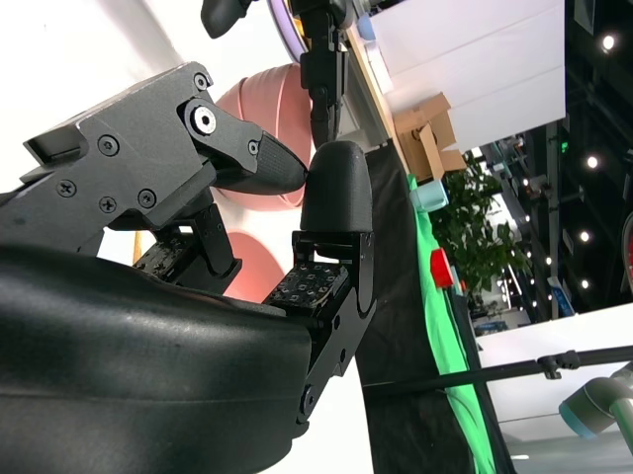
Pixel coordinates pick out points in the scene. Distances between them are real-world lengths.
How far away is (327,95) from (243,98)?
7.0 centimetres

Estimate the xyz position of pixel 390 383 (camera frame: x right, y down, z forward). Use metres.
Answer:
(0.149, 0.303, 0.816)

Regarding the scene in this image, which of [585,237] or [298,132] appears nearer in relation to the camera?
[298,132]

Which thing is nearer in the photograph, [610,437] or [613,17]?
[610,437]

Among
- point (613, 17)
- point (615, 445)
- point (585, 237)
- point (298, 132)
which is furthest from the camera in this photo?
point (585, 237)

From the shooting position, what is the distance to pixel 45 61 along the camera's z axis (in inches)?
8.62

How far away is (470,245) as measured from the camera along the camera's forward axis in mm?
3712

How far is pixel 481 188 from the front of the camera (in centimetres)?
387.7

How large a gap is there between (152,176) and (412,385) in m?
0.812

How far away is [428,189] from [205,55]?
0.796 meters

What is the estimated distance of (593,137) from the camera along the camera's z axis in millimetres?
3983

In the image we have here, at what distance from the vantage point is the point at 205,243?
12.1 cm

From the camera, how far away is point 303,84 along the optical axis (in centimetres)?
32.1

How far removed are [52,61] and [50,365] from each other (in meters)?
0.245

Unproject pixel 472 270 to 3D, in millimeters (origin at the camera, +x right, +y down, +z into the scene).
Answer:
(1448, 290, 3682)

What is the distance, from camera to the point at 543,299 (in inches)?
192.84

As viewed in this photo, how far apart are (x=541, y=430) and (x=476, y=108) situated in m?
1.687

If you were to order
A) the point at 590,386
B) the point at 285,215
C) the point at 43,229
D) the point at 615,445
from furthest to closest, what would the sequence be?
the point at 615,445, the point at 590,386, the point at 285,215, the point at 43,229

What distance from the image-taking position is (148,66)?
316 mm

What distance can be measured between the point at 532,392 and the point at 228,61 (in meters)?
1.799

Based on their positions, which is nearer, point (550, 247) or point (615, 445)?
point (615, 445)

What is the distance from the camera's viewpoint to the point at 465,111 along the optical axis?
2257 millimetres

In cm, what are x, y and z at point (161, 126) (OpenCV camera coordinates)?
(-3.2, -2.3, 7.8)
